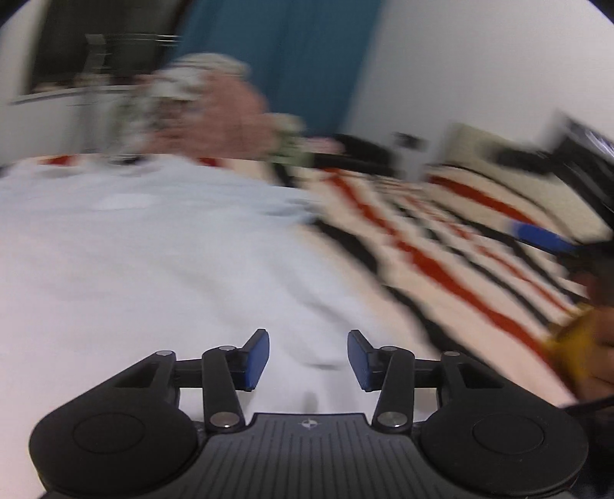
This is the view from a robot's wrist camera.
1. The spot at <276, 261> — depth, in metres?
0.298
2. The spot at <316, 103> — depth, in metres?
1.813
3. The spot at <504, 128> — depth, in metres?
1.135
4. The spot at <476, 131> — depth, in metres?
1.185
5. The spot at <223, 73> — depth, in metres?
0.992
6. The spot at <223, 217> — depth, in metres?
0.351
